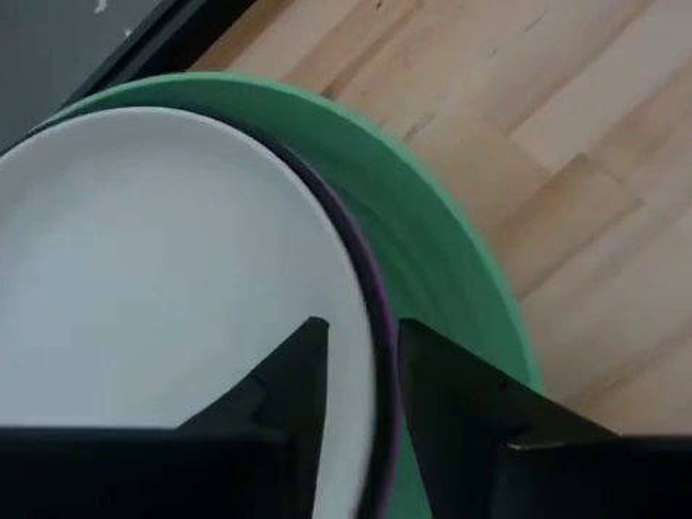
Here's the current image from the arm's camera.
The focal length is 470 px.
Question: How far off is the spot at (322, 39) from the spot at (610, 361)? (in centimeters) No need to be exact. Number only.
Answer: 17

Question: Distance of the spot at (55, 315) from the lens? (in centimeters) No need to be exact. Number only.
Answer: 19

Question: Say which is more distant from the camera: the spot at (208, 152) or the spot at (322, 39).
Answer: spot at (322, 39)

